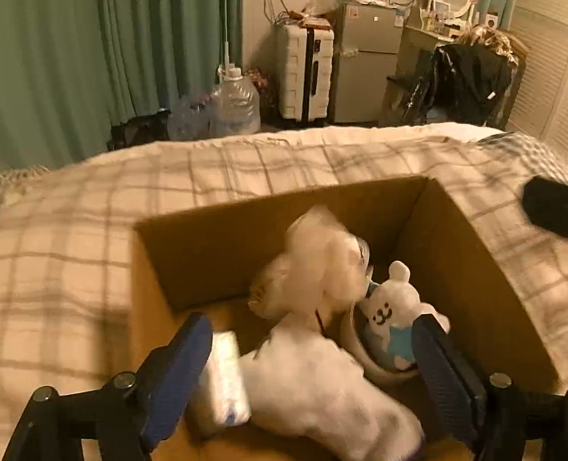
Estimate how far from the lens the cream plaid bedspread seen at (43, 274) is.
approx. 20.0cm
Give me the depth of the fluffy white plush toy seen at (323, 264).
approx. 20.3cm
Estimate the distance that separates the fluffy white plush toy seen at (323, 264) and the round bowl seen at (374, 370).
approx. 8.8cm
Compare the depth of the box seen at (300, 207) and the small white folded packet seen at (224, 378). Which is farther?
the box
Please tell me the depth of pixel (351, 52) as seen from the camera.
approx. 159.8cm
What is the depth value of the blue bib seen at (400, 343)?
approx. 19.7cm
